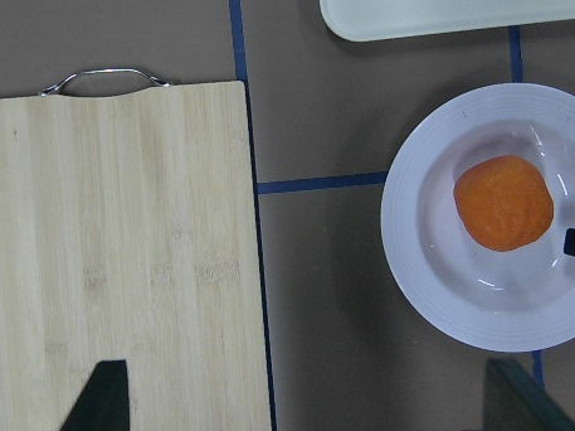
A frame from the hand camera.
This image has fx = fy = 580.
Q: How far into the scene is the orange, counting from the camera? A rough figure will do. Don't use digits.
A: Forty-five centimetres.
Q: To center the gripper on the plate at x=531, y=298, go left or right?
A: Right.
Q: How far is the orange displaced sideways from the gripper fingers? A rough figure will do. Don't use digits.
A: Eighteen centimetres to the right.
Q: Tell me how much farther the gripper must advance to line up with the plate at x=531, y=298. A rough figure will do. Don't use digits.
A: Thirty-three centimetres.
